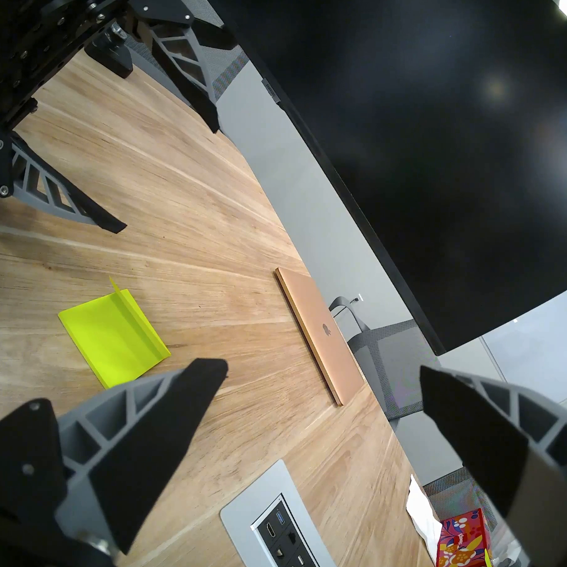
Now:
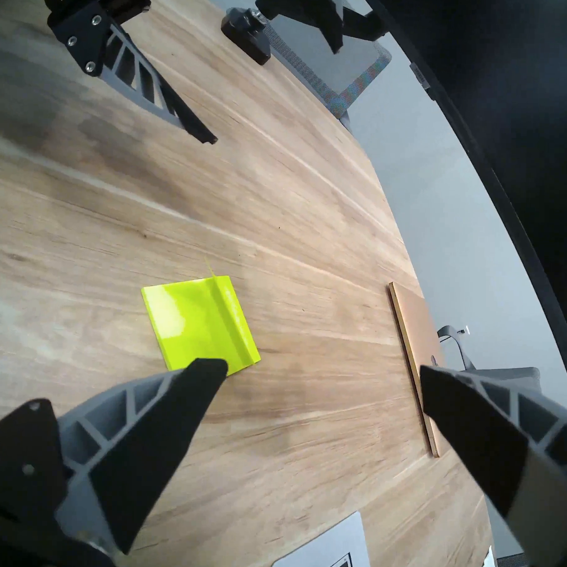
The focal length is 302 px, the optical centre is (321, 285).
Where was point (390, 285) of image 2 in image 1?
[277, 270]
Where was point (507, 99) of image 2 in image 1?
[341, 109]
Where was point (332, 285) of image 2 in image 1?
[222, 280]
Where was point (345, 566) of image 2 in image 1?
[280, 505]
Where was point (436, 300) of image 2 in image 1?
[324, 275]
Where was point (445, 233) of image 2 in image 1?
[327, 212]
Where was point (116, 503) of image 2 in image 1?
on the gripper
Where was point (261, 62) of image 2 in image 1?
[124, 76]
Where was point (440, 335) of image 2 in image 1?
[333, 306]
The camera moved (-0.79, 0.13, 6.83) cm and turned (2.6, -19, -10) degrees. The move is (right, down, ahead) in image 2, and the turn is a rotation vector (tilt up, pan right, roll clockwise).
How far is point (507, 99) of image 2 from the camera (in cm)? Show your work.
Same point in image 1: (341, 109)
Lens distortion: too large to triangulate
Depth ≈ 26.5 cm
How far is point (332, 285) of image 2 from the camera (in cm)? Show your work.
Same point in image 1: (222, 280)
Lens distortion: small
Without the rotation = (222, 280) rotated by (-2.6, 19, 10) degrees = (326, 286)
Shift in x = 326 - 332 = -6 px, too small to triangulate
Depth ≈ 40.1 cm
